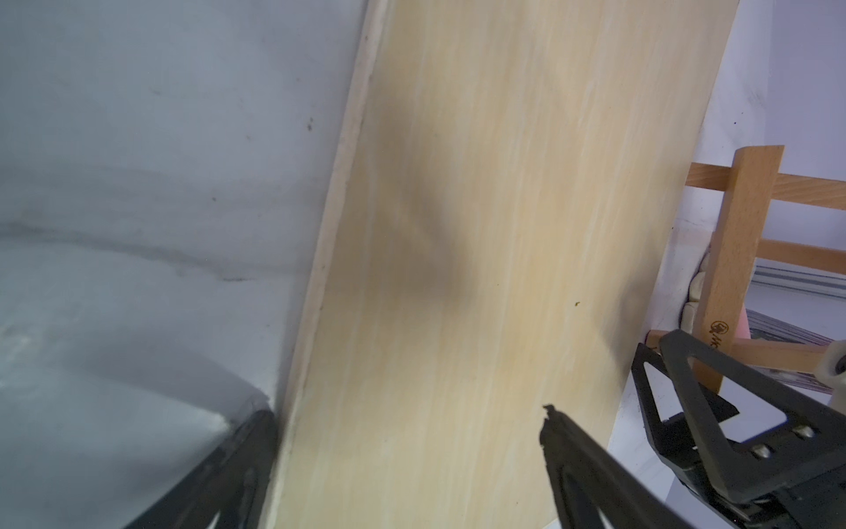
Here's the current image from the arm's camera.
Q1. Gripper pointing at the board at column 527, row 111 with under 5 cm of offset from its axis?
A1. no

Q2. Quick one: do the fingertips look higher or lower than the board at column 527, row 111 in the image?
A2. lower

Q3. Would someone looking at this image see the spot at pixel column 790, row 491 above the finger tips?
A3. no

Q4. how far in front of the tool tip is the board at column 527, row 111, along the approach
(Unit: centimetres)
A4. 7.5

